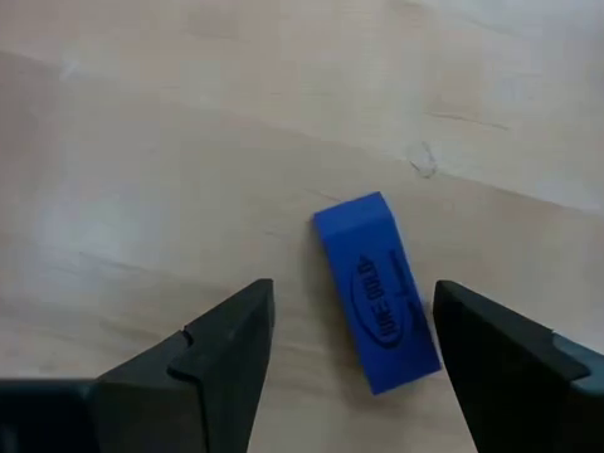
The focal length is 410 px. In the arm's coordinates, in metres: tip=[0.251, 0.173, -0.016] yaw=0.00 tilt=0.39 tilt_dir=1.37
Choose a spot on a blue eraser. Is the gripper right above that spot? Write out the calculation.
Blue eraser: at (378, 296)
Where the gripper would land: (361, 300)
Error right in the picture ≈ 0.003 m
Error up in the picture ≈ 0.001 m
Picture right, in the arm's axes = (cos(yaw), sin(yaw)) = (cos(0.00), sin(0.00)) = (1.000, 0.000)
Picture up, in the arm's axes = (-sin(yaw), cos(yaw)) = (0.000, 1.000)
Move = error right × picture right + error up × picture up = 0.003 × (1.000, 0.000) + 0.001 × (0.000, 1.000) = (0.003, 0.001) m
Goal = tip + move = (0.251, 0.173) + (0.003, 0.001) = (0.254, 0.174) m
Length of the move = √(0.003² + 0.001²) = 0.003 m
Lined up (within 0.02 m)? 0.003 < 0.02, so yes
